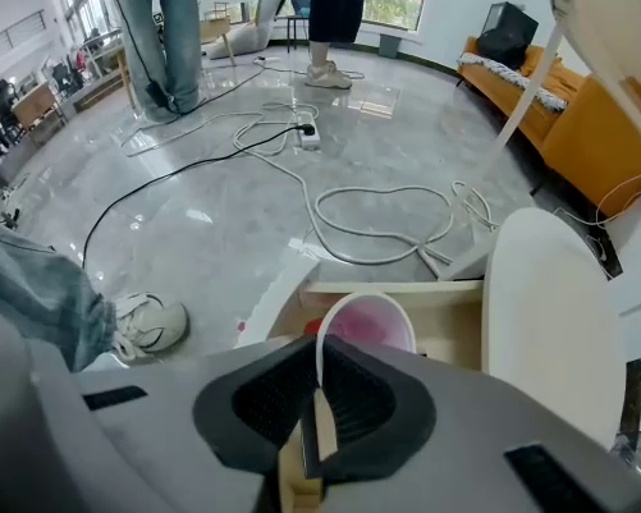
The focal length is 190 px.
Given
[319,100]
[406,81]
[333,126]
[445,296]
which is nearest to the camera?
[445,296]

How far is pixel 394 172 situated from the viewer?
0.51 metres

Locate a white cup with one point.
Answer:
(364, 319)

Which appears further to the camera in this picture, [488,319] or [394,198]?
[394,198]

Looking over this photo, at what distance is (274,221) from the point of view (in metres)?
0.41

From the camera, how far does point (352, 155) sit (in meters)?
0.53

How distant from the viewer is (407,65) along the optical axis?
1461 mm

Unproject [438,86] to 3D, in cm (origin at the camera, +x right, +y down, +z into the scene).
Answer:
(100.0, -140.8, 111.8)

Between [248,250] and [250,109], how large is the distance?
704 millimetres

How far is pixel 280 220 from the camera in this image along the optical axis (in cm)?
41.1

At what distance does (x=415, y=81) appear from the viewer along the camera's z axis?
1101 millimetres

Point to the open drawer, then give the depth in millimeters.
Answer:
(458, 326), 225 millimeters

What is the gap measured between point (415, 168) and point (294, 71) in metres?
1.24

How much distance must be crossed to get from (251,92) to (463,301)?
3.954 ft

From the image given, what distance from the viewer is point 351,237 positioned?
1.312 ft

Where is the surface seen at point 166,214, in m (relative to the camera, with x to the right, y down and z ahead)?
(-0.388, -0.099, 0.407)

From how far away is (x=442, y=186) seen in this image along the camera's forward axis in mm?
494

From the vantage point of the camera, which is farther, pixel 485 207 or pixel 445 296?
pixel 485 207

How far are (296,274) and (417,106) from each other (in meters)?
1.15
